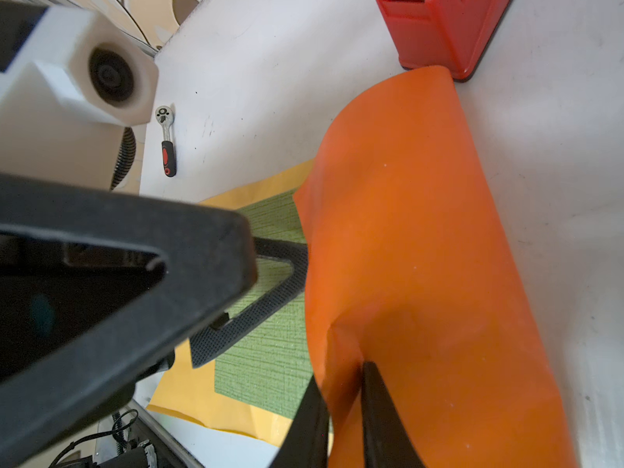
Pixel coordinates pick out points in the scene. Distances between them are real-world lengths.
Q1. Tell me how far it is between the spot at pixel (477, 21) and the spot at pixel (406, 442). Round it. Don't use digits.
A1. twenty centimetres

Q2. Tell me how far it is between the spot at pixel (461, 97) and the spot at pixel (549, 331). Round it. Don't use digits.
A2. fifteen centimetres

Q3. Tell me how far it is between the spot at pixel (388, 423) and the spot at pixel (499, 28). Round it. Don't use digits.
A3. twenty-two centimetres

Q4. What's the range from the camera to the spot at pixel (477, 21)? Round it. Don't use digits.
A4. fourteen centimetres

Q5. Judging by depth only, is the spot at pixel (461, 97) nearer to the viewer than the spot at pixel (578, 422)? Reply YES or NO.
A5. NO

Q6. How much distance separates the camera from the spot at pixel (406, 442)? Round it. Don't use digits.
A6. six centimetres

Q7. Distance of the spot at pixel (549, 331) from the lens? Round it. Don't use digits.
A7. thirteen centimetres

